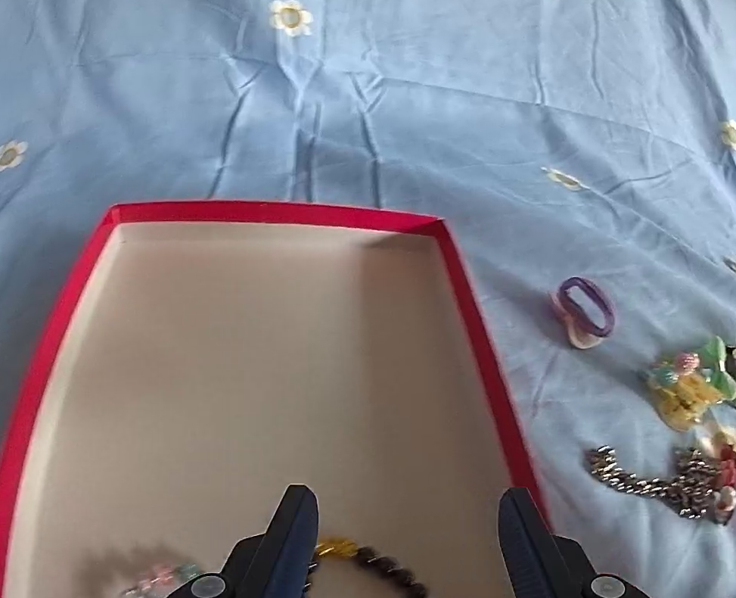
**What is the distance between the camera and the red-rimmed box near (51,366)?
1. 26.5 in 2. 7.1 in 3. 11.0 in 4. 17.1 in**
2

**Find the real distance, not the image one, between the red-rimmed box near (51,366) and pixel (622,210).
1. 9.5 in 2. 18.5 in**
2

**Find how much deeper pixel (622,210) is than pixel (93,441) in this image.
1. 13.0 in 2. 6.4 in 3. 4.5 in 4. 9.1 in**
4

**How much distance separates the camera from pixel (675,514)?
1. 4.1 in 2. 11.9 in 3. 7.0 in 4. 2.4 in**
3

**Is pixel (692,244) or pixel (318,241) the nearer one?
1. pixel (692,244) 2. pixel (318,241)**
2

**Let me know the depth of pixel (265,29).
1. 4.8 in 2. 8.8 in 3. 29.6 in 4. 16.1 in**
4

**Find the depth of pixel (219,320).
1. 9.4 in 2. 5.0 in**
1

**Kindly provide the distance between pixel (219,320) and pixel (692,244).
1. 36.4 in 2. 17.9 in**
2

